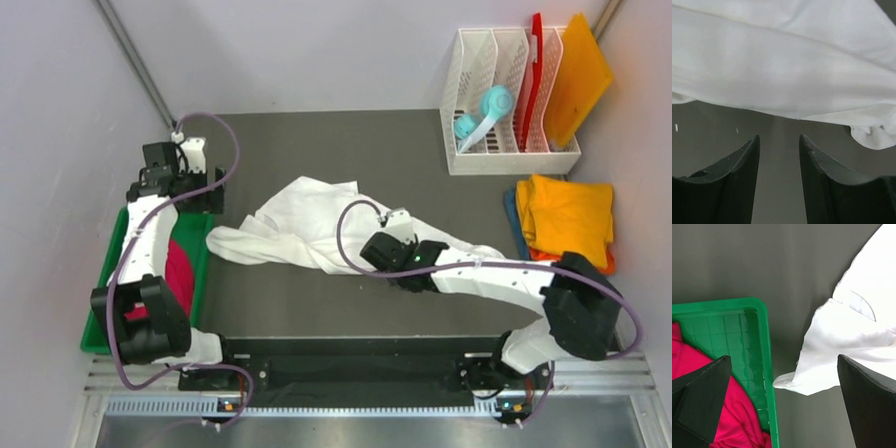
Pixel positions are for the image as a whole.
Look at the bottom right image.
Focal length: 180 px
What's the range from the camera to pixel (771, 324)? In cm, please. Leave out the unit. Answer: 28.4
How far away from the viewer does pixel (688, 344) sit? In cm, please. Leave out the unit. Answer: 28.6
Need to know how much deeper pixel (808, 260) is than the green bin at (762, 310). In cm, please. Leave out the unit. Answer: 4.8
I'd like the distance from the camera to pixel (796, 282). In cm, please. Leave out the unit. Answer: 27.2
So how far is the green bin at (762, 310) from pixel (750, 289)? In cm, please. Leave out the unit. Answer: 7.2
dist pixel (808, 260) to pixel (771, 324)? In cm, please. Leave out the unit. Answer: 10.9
